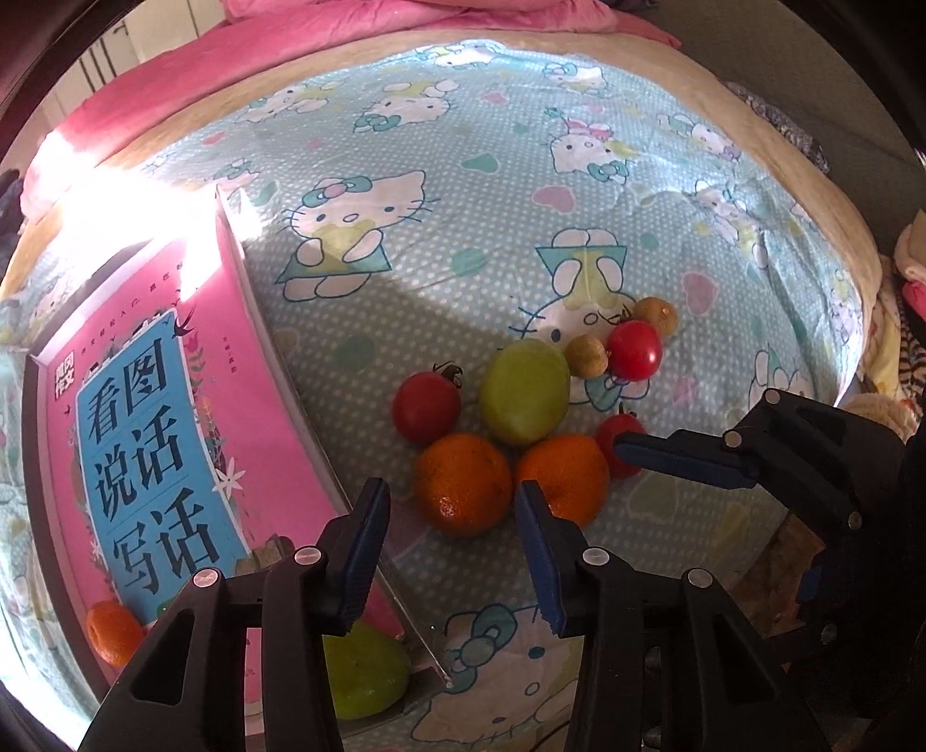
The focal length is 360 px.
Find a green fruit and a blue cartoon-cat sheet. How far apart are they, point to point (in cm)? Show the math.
Green fruit: at (525, 384), depth ~ 14.1 cm
Blue cartoon-cat sheet: at (432, 205), depth ~ 20.7 cm
Gap in the image plane ~ 12.7 cm
Depth gap = 20.7 - 14.1 = 6.6 cm
Total distance = sqrt(gap in the image plane**2 + depth gap**2) = sqrt(12.7**2 + 6.6**2) = 14.3 cm
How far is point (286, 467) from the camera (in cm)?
14.4
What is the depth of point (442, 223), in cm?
20.1
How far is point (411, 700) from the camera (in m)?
0.09
